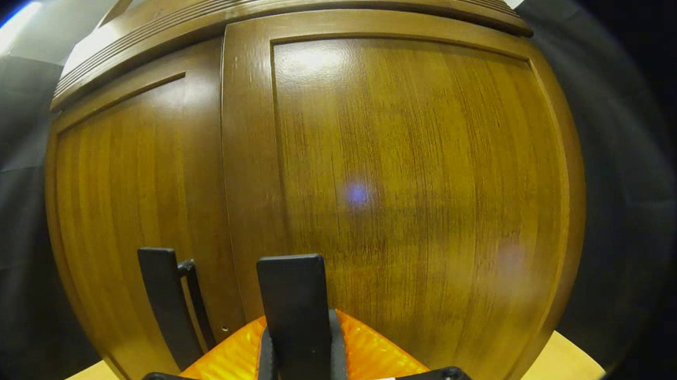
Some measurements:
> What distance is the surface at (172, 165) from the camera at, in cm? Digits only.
15.3
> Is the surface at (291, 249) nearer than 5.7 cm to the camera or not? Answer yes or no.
No.
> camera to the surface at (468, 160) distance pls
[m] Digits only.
0.146
